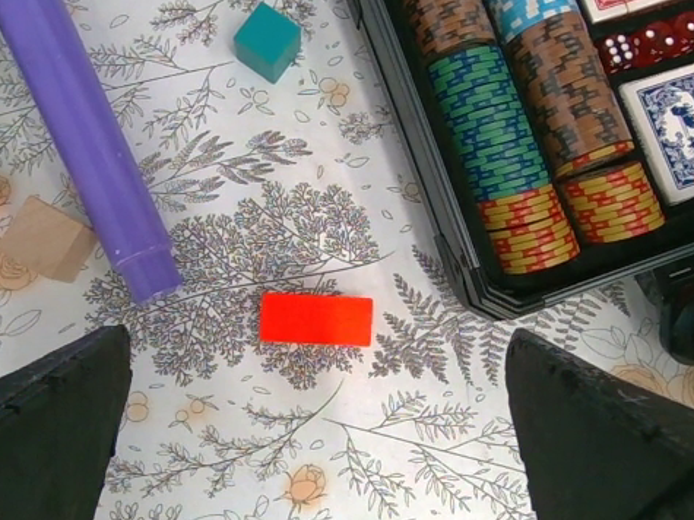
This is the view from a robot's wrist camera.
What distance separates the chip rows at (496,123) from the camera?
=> 29.5 cm
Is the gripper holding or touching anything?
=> No, nothing is held between its fingers.
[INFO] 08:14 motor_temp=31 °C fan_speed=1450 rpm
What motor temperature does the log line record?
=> 31 °C
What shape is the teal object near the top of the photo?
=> A cube
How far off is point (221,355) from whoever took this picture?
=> 31.6 cm
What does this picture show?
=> A top-down view of a table with a botanical-patterned covering, holding a few coloured blocks, a purple tube-like object and an open black case of poker chips, cards and dice, with dark gripper fingers at the lower edges.
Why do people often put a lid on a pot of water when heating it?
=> The lid traps heat, so the water boils sooner.
